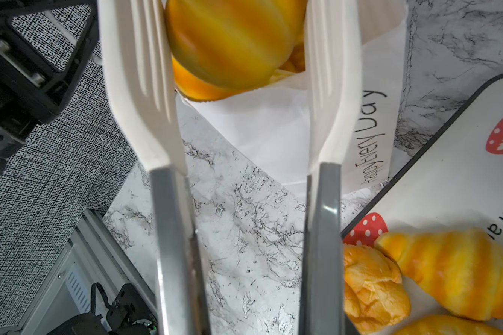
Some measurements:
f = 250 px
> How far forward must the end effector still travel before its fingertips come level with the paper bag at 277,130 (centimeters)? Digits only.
9.1
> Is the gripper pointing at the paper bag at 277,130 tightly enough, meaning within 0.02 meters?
No.
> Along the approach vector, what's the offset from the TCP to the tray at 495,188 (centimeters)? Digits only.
18.0
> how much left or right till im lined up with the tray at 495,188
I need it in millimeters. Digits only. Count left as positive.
-253
